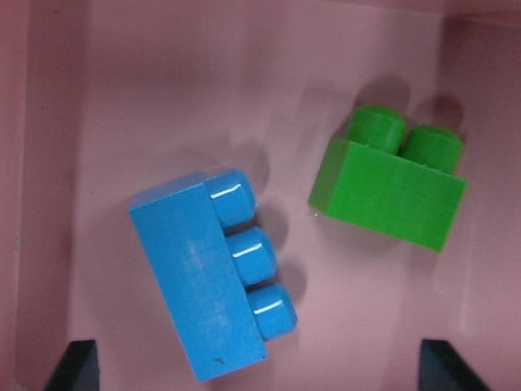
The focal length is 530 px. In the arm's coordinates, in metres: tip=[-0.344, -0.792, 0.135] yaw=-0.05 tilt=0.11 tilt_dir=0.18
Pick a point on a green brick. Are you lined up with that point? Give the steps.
Green brick: pixel (404, 196)
Going straight down, the gripper lands at: (229, 260)
Error right in the picture ≈ 0.086 m
Error up in the picture ≈ 0.029 m
Picture right, in the arm's axes = (cos(yaw), sin(yaw)) = (cos(-0.05), sin(-0.05)) = (0.999, -0.050)
Picture up, in the arm's axes = (-sin(yaw), cos(yaw)) = (0.050, 0.999)
Move = error right × picture right + error up × picture up = 0.086 × (0.999, -0.050) + 0.029 × (0.050, 0.999) = (0.087, 0.025) m
New position = tip + move = (-0.344, -0.792) + (0.087, 0.025) = (-0.257, -0.767) m
Length of the move = √(0.087² + 0.025²) = 0.091 m
Lined up (within 0.02 m)? 0.091 ≥ 0.02, so no
